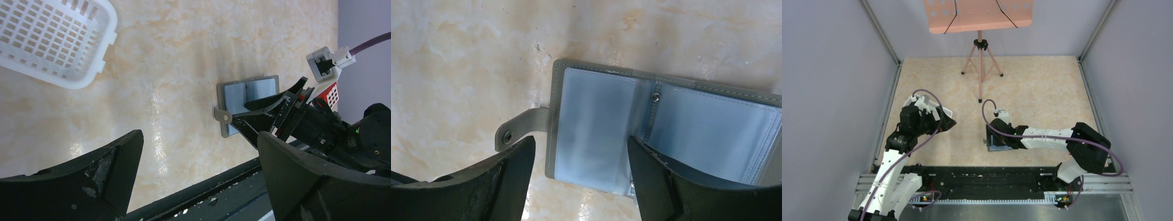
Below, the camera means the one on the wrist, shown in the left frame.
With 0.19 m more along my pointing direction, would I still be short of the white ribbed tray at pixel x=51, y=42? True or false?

false

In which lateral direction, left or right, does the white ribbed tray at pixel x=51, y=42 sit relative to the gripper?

left

